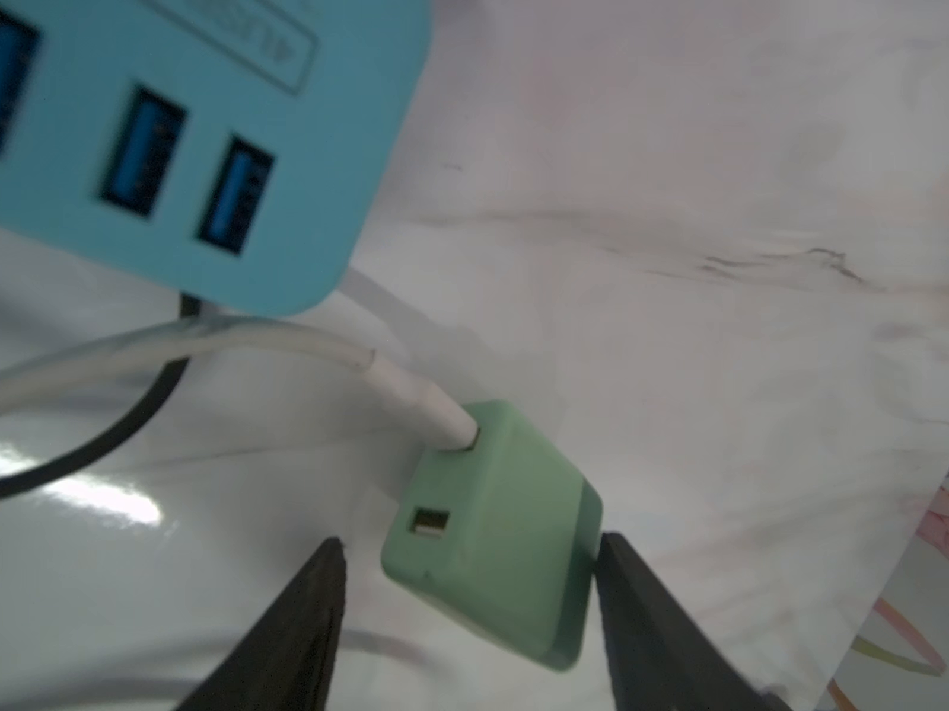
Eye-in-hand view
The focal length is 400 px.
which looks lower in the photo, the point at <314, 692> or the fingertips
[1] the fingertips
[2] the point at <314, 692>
[2] the point at <314, 692>
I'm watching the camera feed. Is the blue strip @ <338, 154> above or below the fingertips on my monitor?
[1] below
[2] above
[2] above
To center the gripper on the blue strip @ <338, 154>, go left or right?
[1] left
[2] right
[1] left
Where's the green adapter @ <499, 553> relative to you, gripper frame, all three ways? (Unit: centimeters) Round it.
1cm to the right; 2cm up; 1cm back.
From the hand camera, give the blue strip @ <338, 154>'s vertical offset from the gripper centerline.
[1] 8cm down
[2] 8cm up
[2] 8cm up
